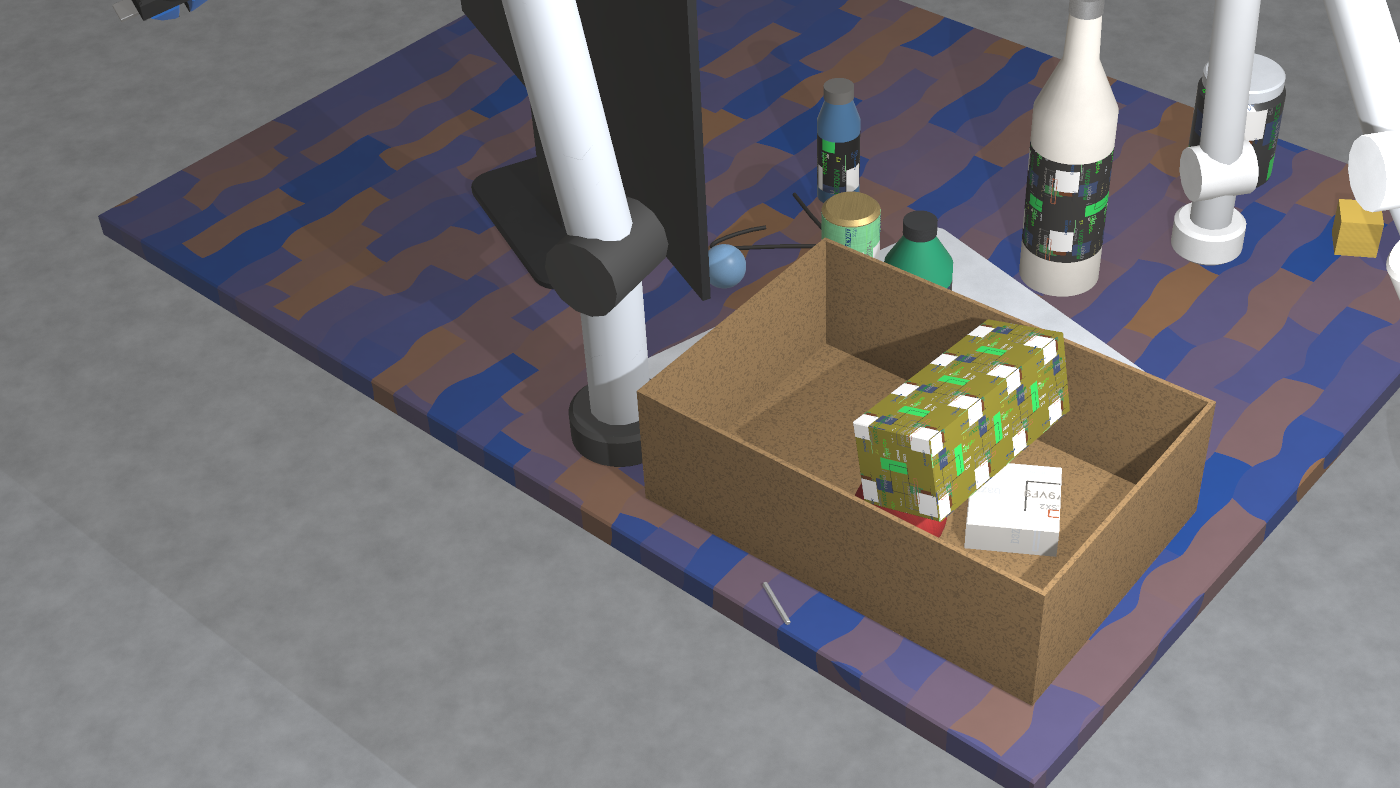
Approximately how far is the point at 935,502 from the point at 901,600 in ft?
0.28

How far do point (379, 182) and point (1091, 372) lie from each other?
82.2cm

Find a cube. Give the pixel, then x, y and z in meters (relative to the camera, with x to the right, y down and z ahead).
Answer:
(1356,230), at (0.630, -0.157, 1.788)

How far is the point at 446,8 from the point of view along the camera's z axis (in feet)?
13.60

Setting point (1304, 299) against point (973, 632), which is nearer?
point (973, 632)

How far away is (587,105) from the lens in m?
1.43

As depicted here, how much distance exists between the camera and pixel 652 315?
1783mm

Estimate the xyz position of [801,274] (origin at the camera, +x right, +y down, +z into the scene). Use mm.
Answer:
(89, -105, 1643)

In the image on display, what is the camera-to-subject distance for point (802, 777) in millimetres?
2500

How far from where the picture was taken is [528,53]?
1400mm

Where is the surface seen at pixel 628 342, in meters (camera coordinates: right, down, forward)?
(-0.060, -0.043, 1.556)

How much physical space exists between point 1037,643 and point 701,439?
0.31 metres

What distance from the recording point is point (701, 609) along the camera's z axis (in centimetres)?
274.0

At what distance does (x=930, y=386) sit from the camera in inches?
57.21

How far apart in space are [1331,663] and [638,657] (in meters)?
0.97

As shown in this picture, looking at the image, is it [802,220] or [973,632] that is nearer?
[973,632]

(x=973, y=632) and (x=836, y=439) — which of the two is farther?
(x=836, y=439)

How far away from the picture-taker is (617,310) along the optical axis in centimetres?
153.1
